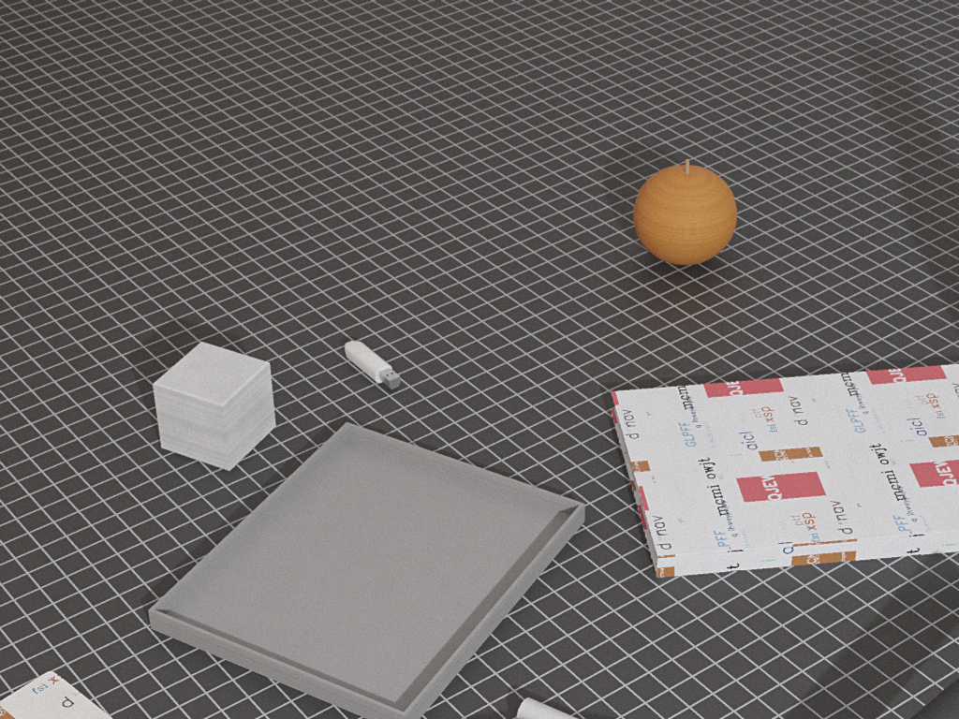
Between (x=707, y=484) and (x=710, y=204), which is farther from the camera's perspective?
(x=710, y=204)

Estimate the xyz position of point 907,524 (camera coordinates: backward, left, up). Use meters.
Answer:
(-1.096, -0.236, -0.091)

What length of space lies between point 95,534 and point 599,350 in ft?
1.124

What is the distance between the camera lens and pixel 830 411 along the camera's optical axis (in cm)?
118.4

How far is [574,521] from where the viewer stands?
1113 mm

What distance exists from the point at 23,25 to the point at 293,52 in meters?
0.241

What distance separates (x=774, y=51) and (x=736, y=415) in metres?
0.523

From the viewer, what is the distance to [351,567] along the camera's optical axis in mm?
1093

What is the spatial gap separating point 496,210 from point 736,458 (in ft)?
1.118

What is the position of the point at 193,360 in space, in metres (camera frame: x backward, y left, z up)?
(-1.179, 0.170, -0.001)

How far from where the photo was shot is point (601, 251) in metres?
1.366

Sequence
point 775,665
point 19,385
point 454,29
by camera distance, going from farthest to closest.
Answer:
point 454,29 > point 19,385 > point 775,665

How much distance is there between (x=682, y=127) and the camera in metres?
1.510

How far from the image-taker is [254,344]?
1279 mm

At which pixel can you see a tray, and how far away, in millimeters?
(370, 573), 1089 millimeters

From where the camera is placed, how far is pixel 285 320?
4.272 feet

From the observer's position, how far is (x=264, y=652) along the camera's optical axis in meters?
1.038

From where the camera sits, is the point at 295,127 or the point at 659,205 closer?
the point at 659,205
